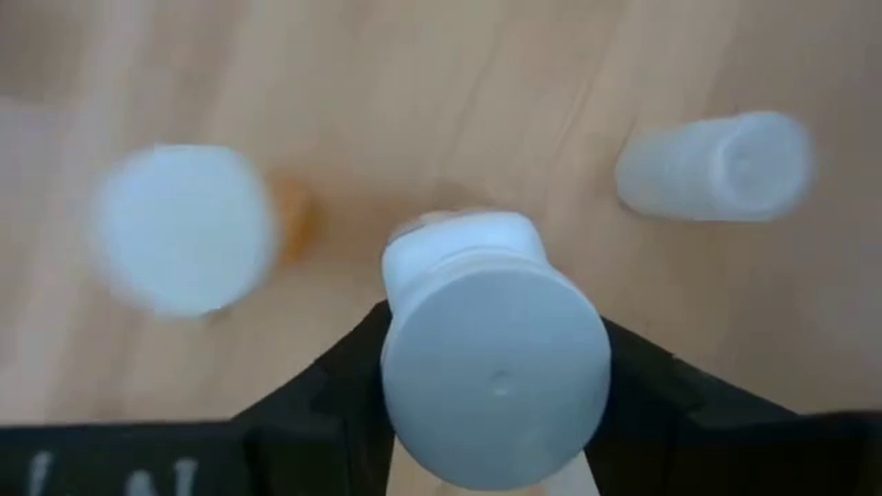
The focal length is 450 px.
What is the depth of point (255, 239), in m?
0.119
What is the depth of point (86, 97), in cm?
17.6
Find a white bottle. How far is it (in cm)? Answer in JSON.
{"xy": [724, 170], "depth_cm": 12.8}
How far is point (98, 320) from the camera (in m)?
0.186
